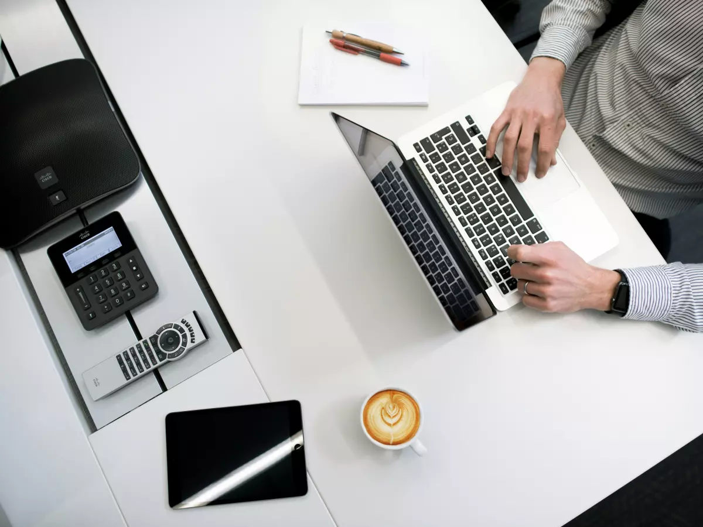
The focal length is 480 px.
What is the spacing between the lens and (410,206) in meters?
0.71

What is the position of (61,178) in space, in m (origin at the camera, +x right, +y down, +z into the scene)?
(-0.51, -0.15, 0.85)

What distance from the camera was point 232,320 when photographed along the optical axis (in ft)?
2.64

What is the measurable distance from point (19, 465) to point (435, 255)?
2.46 feet

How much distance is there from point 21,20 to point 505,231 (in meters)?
1.01

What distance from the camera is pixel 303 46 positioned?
896 mm

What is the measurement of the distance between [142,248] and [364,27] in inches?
22.6

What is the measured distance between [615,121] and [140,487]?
104 cm

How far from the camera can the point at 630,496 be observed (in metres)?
1.36

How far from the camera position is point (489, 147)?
0.77 meters

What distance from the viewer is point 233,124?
879mm

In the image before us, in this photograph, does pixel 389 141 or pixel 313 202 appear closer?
pixel 389 141

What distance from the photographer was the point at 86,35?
0.94 metres

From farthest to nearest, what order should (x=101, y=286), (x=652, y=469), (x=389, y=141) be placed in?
(x=652, y=469) > (x=101, y=286) > (x=389, y=141)

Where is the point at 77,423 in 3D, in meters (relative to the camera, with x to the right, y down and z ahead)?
(-0.45, 0.26, 0.79)

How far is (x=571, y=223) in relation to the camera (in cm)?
77

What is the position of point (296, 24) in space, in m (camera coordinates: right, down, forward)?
(-0.10, -0.45, 0.92)

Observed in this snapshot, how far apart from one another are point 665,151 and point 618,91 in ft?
0.45

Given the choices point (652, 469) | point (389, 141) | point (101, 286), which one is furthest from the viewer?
point (652, 469)

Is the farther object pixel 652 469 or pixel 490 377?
pixel 652 469

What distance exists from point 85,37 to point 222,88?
1.00ft

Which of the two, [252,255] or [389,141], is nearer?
[389,141]

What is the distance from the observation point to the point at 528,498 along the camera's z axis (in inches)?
29.0
